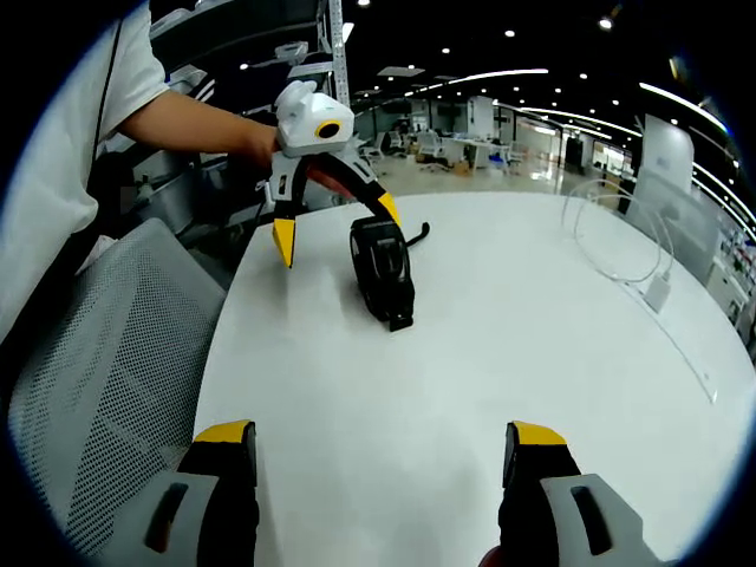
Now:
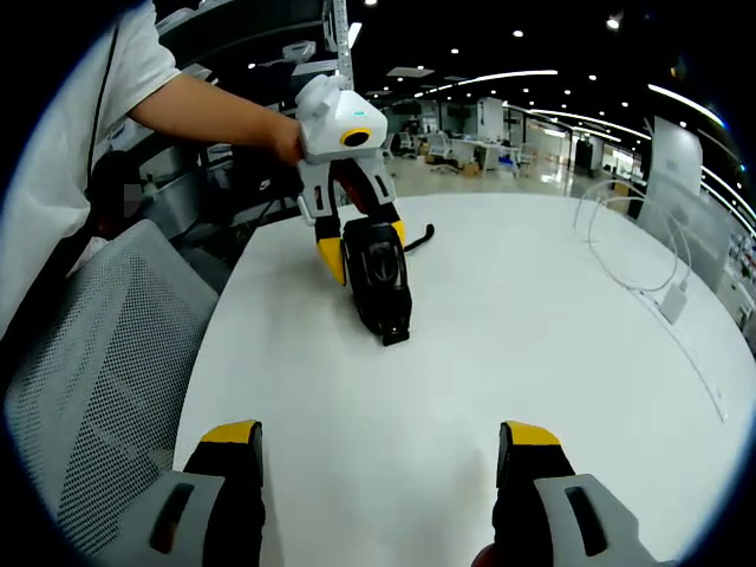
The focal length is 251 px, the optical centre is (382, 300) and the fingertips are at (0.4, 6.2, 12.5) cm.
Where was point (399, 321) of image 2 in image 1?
[404, 310]
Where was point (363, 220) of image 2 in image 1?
[369, 218]
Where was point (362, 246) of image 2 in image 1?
[370, 242]
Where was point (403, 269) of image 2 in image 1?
[407, 263]
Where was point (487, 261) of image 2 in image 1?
[480, 256]
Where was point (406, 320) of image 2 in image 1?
[410, 308]
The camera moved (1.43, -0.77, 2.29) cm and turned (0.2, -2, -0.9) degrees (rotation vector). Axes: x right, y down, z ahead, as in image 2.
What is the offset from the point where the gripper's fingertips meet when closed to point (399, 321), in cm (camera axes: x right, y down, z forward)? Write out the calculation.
Same point in image 1: (404, 310)
Lens distortion: small
With the camera's turn undone = (404, 310) rotated by (-0.2, 2, 0.9) degrees = (413, 311)
Parallax in x = 413 - 399 = 14 px
Pixels from centre = 413 - 382 = 31 px
Depth = (focal length * move right - pixels from centre * move ahead) / parallax = (251 * 1.43 - 31 * 2.29) / 14 = (358.93 - 70.99) / 14 = 287.94 / 14 = 20.6 cm
Right of the camera = (x - centre x) * depth / focal length = (399 - 382) * 20.6 / 251 = 1.4 cm
Down from the camera = (y - centre y) * depth / focal length = (321 - 300) * 20.6 / 251 = 1.7 cm
From the fingertips = (right, down, depth) - fingertips = (1.4, 1.7, 20.6) - (0.4, 6.2, 12.5) = (1.0, -4.5, 8.1) cm
If I closed now, would that point be between the fingertips? no
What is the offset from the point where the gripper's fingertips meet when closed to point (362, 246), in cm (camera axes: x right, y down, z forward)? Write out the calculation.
Same point in image 1: (370, 242)
Lens distortion: small
With the camera's turn undone = (370, 242) rotated by (-0.2, 2, 0.9) degrees = (380, 243)
Parallax in x = 380 - 362 = 18 px
Pixels from centre = 380 - 382 = -2 px
Depth = (focal length * move right - pixels from centre * move ahead) / parallax = (251 * 1.43 - (-2) * 2.29) / 18 = (358.93 - (-4.58)) / 18 = 363.51 / 18 = 20.2 cm
Right of the camera = (x - centre x) * depth / focal length = (362 - 382) * 20.2 / 251 = -1.6 cm
Down from the camera = (y - centre y) * depth / focal length = (246 - 300) * 20.2 / 251 = -4.3 cm
From the fingertips = (right, down, depth) - fingertips = (-1.6, -4.3, 20.2) - (0.4, 6.2, 12.5) = (-2.0, -10.5, 7.7) cm
If I closed now, would that point be between the fingertips? no
